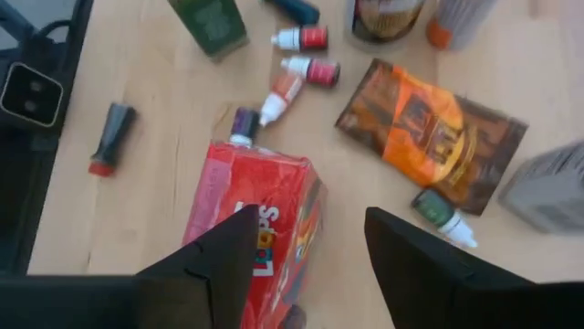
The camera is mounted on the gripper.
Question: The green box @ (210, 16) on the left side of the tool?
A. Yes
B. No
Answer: A

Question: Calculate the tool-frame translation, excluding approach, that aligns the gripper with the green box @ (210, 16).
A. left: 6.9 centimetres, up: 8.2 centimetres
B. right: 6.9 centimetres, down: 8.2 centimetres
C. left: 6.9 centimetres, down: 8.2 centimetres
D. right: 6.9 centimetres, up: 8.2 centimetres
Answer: A

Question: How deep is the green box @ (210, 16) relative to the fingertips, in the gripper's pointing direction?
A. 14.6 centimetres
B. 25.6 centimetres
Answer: A

